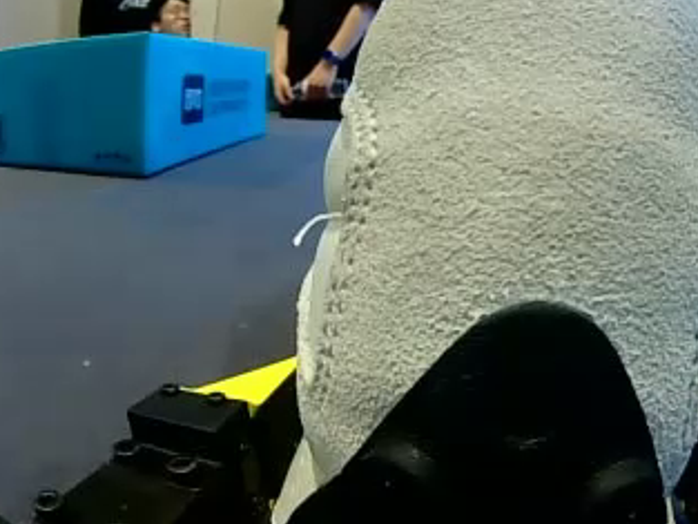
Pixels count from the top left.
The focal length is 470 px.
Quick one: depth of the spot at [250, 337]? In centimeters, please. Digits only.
19

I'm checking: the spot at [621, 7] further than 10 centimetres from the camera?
no

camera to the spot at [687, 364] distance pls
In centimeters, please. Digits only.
7

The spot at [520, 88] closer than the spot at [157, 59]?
yes

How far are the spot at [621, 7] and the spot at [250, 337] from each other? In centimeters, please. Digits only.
17

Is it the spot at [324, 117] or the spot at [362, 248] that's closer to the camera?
spot at [362, 248]

